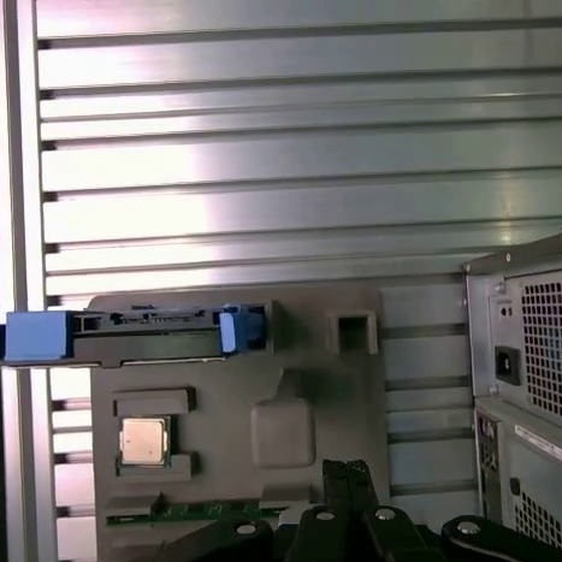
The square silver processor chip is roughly 3.3 cm across.
